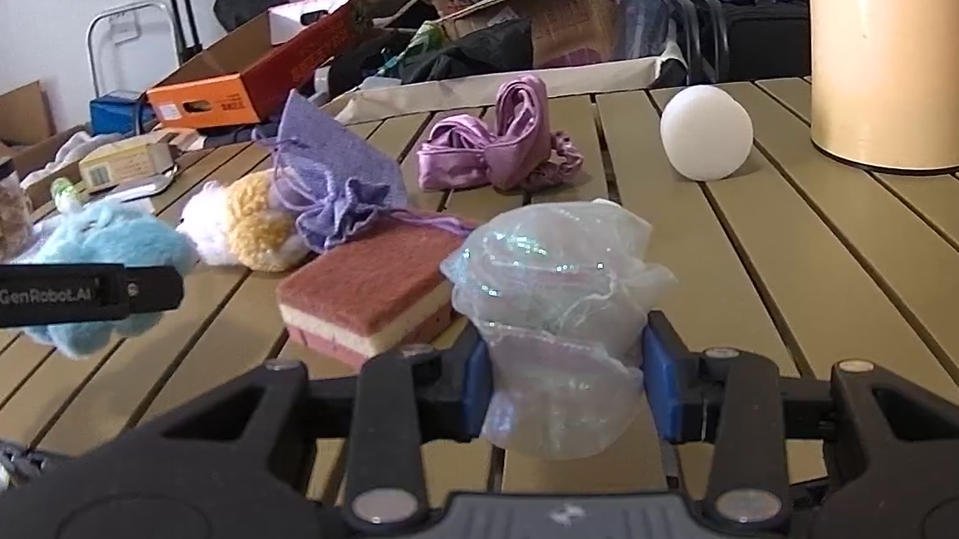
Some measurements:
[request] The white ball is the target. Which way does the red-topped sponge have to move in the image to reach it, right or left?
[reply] right
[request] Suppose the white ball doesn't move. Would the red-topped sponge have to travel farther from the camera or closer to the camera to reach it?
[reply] farther
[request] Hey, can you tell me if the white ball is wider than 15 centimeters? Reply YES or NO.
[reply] NO
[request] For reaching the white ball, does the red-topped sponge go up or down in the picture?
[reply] up
